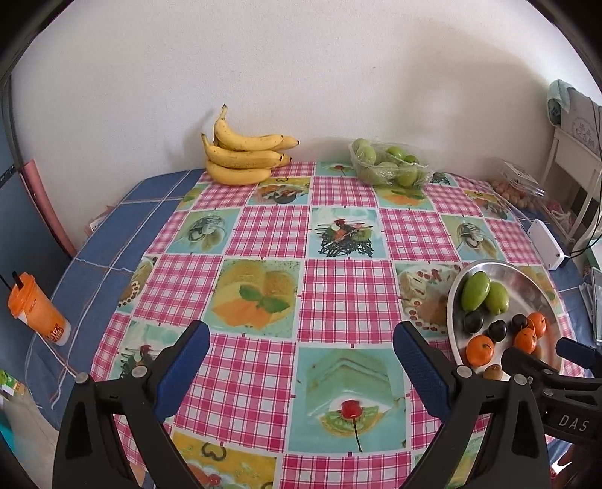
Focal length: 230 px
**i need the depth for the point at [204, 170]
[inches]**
23 in.

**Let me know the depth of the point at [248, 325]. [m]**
I'd estimate 0.26 m.

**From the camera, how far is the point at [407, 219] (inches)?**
The depth is 15 in.

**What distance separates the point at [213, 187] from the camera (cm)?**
50 cm or so.

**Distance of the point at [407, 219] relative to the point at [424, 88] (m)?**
0.35 m or so.

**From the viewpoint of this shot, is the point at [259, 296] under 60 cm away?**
yes

